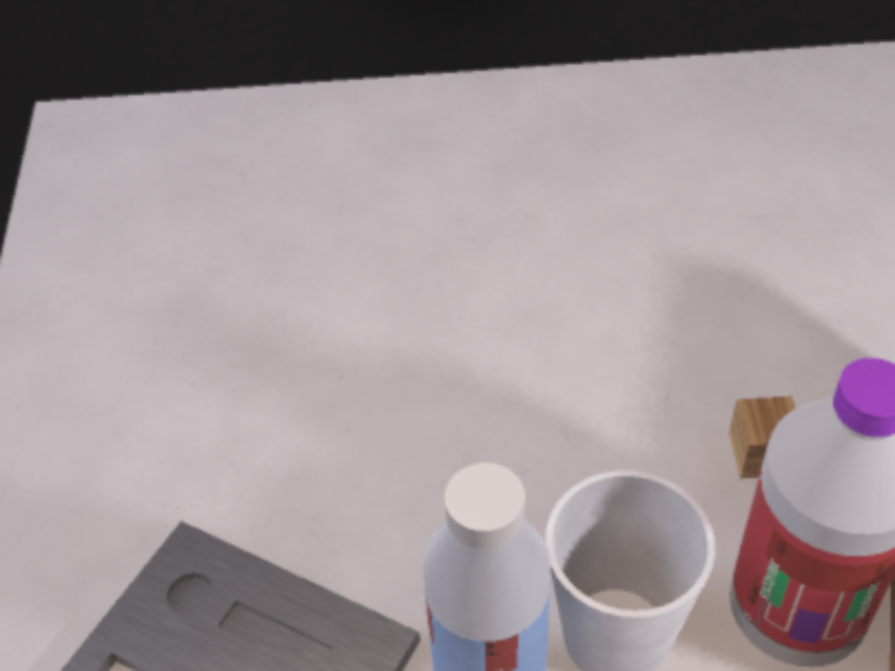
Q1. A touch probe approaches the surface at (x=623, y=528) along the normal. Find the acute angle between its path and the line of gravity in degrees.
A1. 82°

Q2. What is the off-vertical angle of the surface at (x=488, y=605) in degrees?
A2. 22°

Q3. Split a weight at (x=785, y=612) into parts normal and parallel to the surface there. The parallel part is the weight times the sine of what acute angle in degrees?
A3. 90°

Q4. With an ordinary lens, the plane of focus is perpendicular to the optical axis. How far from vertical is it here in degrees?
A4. 49°

